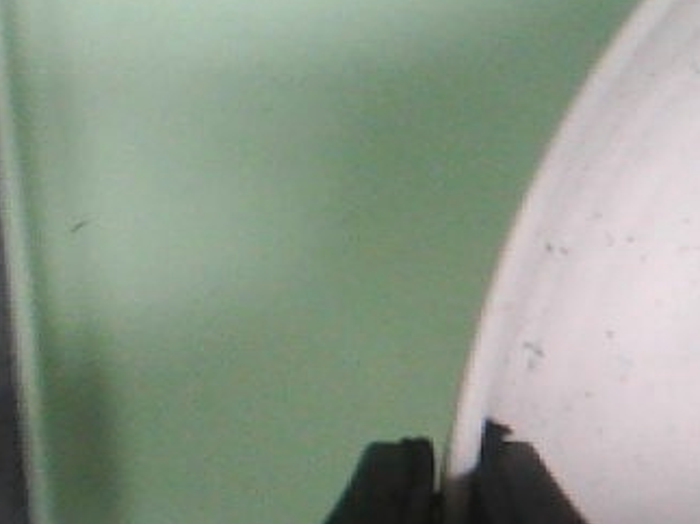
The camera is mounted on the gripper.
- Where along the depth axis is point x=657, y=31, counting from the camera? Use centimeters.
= 13.9
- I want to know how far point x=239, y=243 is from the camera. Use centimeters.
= 25.0
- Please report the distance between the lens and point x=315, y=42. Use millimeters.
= 267
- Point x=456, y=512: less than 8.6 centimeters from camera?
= No
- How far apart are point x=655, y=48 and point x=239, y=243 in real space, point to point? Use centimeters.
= 12.7
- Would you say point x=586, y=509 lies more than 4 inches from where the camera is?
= Yes
